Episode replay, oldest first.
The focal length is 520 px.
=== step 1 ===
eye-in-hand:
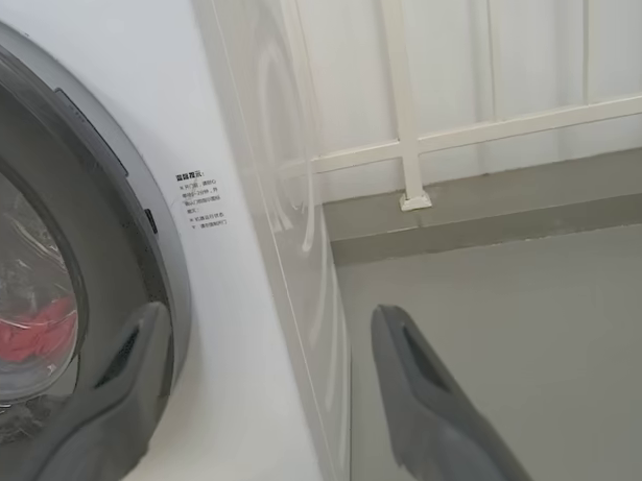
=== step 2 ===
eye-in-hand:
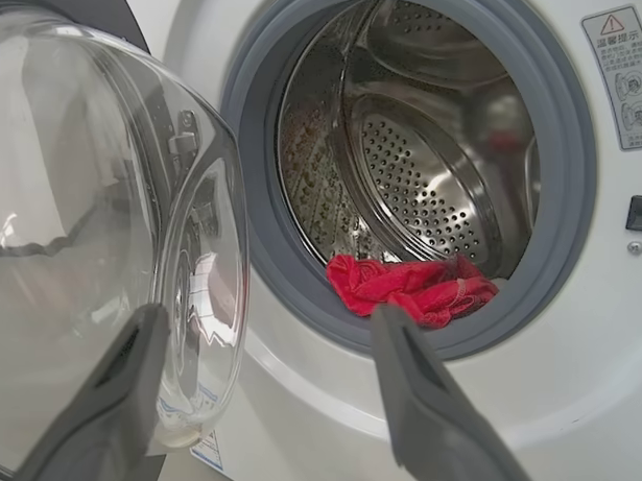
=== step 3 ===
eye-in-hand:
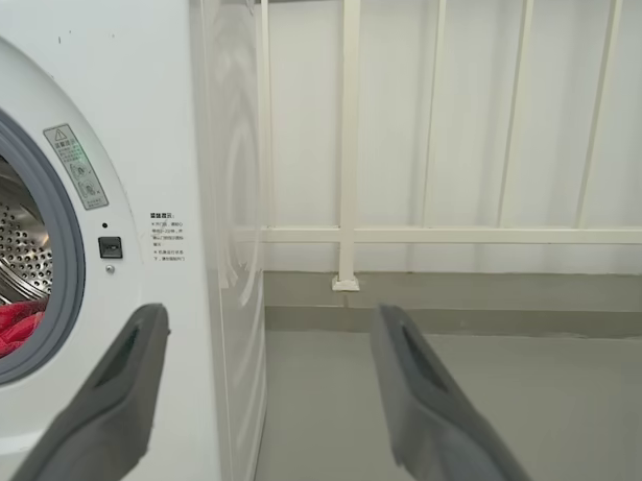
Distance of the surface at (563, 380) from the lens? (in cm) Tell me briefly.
115.9 centimetres, roughly.
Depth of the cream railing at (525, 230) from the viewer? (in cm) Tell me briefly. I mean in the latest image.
Somewhere near 144.5 centimetres.
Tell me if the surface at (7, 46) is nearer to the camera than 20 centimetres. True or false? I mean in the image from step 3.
false
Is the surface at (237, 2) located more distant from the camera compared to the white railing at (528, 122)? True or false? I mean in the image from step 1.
false
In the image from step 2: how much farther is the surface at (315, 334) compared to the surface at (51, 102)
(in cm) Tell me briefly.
Around 27.7 centimetres deeper.
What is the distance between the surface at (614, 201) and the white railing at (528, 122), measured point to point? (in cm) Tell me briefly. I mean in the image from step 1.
~26.3 centimetres
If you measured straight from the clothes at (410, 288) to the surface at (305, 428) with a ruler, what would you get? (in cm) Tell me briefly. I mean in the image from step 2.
Around 19.5 centimetres, point to point.
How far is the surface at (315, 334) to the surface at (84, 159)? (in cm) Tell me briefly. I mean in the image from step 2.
That's roughly 32.4 centimetres.
